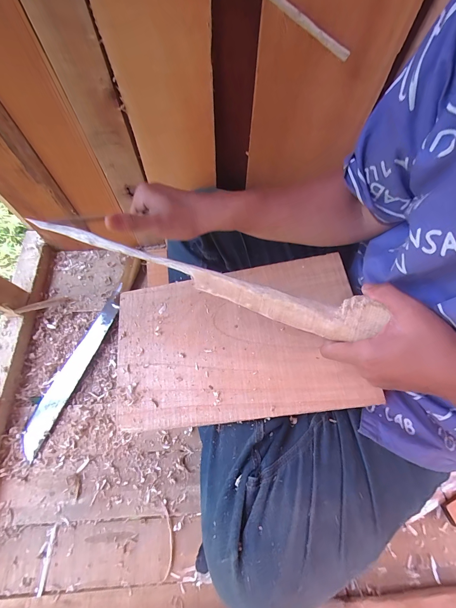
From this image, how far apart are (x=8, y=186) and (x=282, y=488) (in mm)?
594

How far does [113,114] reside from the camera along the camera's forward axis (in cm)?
36.7

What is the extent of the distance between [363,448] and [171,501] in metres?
0.325

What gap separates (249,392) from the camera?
1.122 feet

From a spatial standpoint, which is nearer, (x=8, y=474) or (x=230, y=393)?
(x=230, y=393)

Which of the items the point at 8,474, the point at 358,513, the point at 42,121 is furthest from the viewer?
the point at 8,474

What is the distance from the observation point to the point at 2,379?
0.494m

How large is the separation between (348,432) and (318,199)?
0.281 meters

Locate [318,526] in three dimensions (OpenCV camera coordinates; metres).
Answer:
(0.088, 0.217, 0.270)

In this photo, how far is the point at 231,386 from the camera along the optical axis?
1.143 ft

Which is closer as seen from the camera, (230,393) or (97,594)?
(230,393)

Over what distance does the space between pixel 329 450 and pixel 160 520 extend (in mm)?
319

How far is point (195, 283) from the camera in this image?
307mm

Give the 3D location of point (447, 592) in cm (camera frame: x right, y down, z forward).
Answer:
(32.4, 42.6, 41.0)

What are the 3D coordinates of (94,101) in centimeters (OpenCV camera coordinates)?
(-17.1, -25.9, 35.4)

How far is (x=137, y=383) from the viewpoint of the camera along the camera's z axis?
36.9cm

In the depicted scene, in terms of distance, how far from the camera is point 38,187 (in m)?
0.466

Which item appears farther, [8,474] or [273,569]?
[8,474]

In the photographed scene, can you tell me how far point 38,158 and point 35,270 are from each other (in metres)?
0.250

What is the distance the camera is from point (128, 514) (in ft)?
1.475

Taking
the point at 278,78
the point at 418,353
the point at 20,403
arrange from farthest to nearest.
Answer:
the point at 20,403
the point at 278,78
the point at 418,353

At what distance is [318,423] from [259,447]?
0.255 feet

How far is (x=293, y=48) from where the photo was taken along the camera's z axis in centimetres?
30.6
